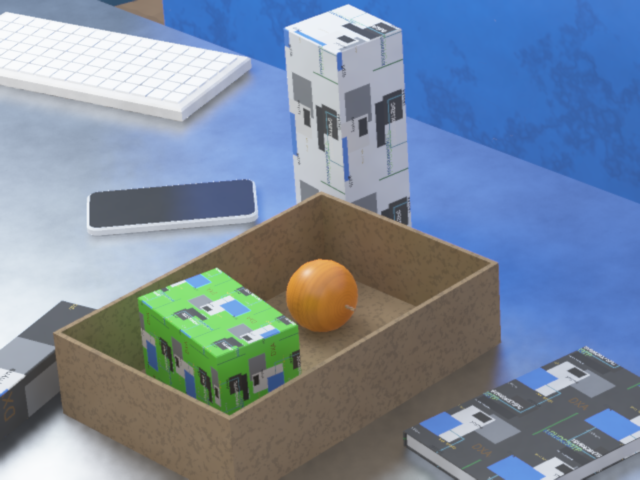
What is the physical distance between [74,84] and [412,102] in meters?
0.383

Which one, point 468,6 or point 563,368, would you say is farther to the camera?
point 468,6

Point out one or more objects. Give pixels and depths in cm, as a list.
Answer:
- box (349, 111): 224.2 cm

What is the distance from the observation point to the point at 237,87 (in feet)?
8.631

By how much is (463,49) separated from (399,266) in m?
0.544

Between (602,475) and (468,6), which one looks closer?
(602,475)

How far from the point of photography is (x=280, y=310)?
7.334 ft

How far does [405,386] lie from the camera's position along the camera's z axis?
2098 mm

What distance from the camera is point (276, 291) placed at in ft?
7.401

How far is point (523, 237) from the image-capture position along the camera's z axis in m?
2.327

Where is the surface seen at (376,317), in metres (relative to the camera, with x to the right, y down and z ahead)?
(0.047, 0.064, 2.216)

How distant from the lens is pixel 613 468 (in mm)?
2004

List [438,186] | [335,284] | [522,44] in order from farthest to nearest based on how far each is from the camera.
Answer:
[522,44], [438,186], [335,284]

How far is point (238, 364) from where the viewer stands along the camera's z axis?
200.0 cm

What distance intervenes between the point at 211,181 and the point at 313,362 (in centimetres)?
34.8

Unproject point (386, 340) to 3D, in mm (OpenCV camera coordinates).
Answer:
(52, 78, 2063)

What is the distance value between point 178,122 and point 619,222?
471 millimetres

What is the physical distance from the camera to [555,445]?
6.596 feet
